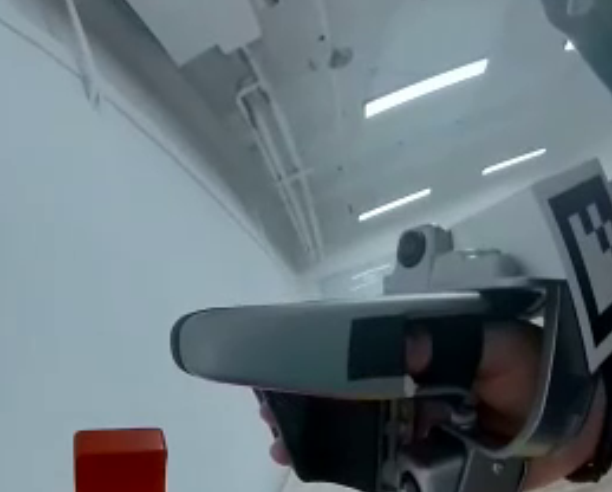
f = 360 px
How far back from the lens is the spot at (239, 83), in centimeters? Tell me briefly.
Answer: In this image, the depth of the spot at (239, 83) is roughly 248.0 centimeters.
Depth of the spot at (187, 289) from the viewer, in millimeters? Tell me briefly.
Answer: Seen from the camera, the spot at (187, 289) lies at a depth of 1051 millimeters.
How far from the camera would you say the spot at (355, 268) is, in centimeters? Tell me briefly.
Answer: The spot at (355, 268) lies at roughly 670.0 centimeters from the camera.
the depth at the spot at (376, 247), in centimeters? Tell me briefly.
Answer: From the viewpoint of this photo, the spot at (376, 247) is 661.4 centimeters away.
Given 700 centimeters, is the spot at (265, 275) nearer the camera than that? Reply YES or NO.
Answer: YES
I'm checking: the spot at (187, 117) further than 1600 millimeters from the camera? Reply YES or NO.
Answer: YES
